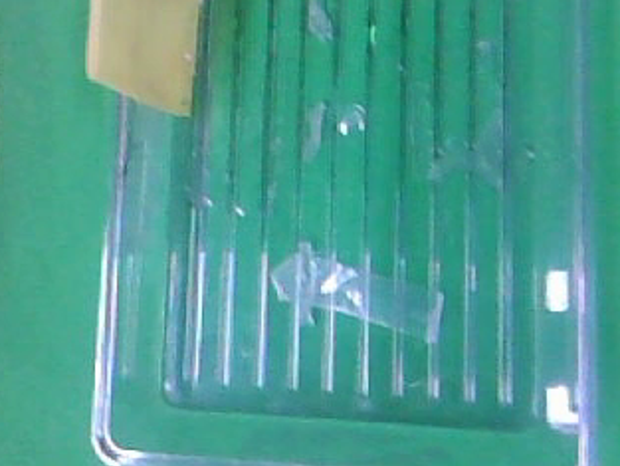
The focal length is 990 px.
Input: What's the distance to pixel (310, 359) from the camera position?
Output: The estimated depth of pixel (310, 359) from the camera is 323 millimeters.
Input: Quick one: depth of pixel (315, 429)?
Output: From the lens, pixel (315, 429) is about 324 millimeters away.
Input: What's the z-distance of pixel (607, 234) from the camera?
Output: The distance from the camera to pixel (607, 234) is 318 millimeters.
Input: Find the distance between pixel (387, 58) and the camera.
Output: The z-distance from the camera to pixel (387, 58) is 324 millimeters.
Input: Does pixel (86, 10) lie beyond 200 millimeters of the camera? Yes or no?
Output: Yes
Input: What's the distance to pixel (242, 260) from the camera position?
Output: Looking through the camera, pixel (242, 260) is about 325 millimeters away.
